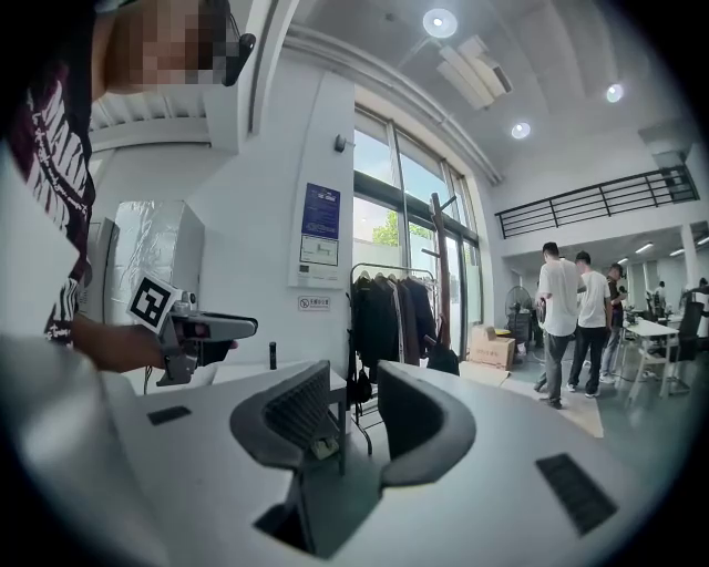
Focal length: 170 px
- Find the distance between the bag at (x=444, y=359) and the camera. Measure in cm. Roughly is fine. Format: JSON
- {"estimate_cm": 55}
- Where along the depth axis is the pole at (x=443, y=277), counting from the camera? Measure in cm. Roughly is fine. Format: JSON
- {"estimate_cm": 64}
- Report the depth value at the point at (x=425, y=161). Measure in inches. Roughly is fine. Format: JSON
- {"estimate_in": 117}
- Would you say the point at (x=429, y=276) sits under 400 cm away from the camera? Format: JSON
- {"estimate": true}
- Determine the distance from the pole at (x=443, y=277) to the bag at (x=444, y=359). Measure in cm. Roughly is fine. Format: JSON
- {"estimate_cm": 32}
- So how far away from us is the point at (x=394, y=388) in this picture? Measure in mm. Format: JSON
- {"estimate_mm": 87}
